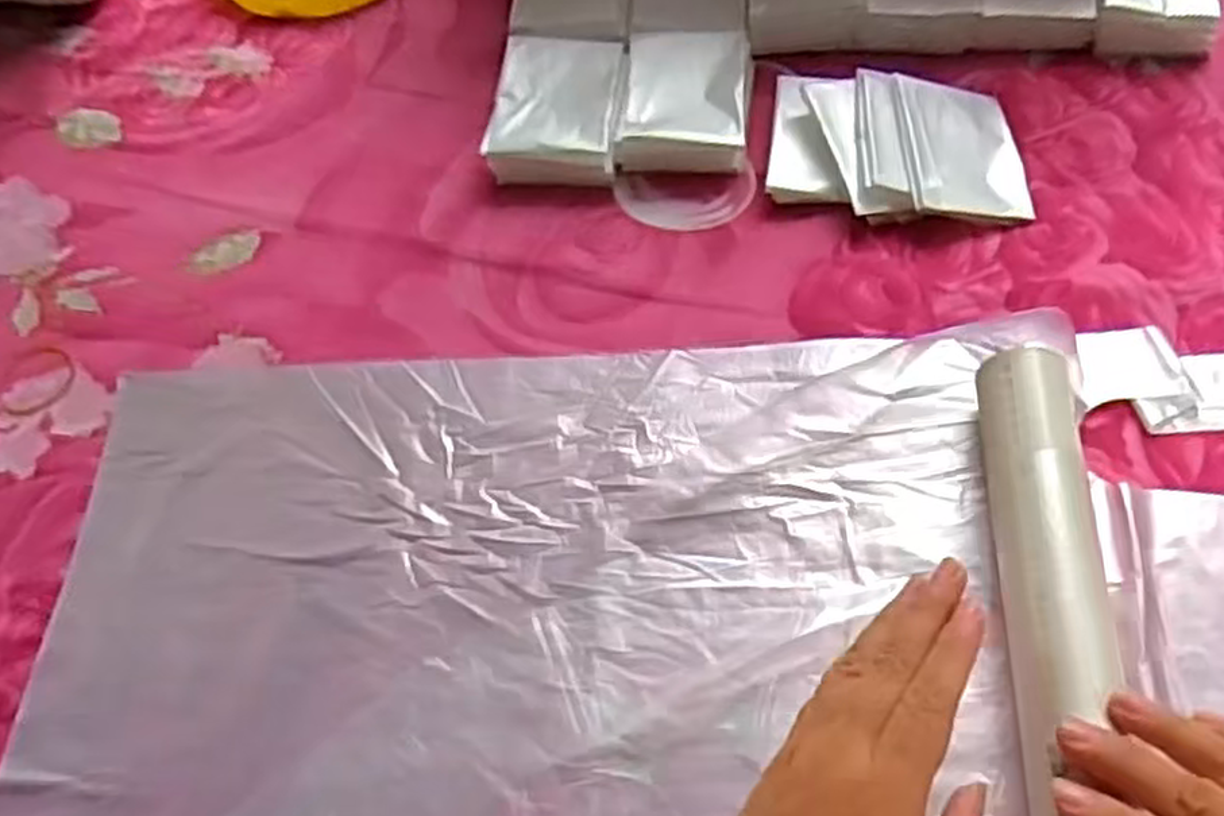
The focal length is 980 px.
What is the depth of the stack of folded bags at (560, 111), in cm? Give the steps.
Opposite edges: (552, 37), (552, 185)
Actual size ≈ 8.1 cm
Size in pixels = 185 − 37 = 148 px
Depth = focal length × actual size / size in pixels = 980 × 8.1 / 148 = 53.6 cm
